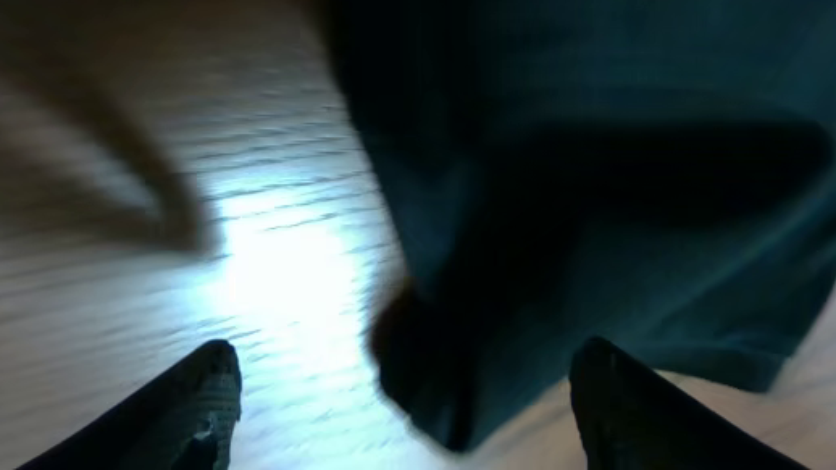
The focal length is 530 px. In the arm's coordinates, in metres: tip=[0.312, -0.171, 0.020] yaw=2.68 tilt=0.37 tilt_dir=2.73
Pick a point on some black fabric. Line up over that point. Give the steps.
Black fabric: pixel (627, 65)
Going straight down, the gripper lands at: (354, 272)
Offset right in the image ≈ 0.064 m
Offset up in the image ≈ 0.044 m
Image right, in the arm's axes = (cos(yaw), sin(yaw)) = (cos(2.68), sin(2.68)) = (-0.895, 0.445)
Image up, in the arm's axes = (-sin(yaw), cos(yaw)) = (-0.445, -0.895)
Move = offset right × image right + offset up × image up = 0.064 × (-0.895, 0.445) + 0.044 × (-0.445, -0.895) = (-0.077, -0.011) m
Target = tip + move = (0.312, -0.171) + (-0.077, -0.011) = (0.235, -0.182) m
Distance to move = √((-0.077)² + (-0.011)²) = 0.078 m
Lined up before the move (within 0.02 m)? 0.078 ≥ 0.02, so no
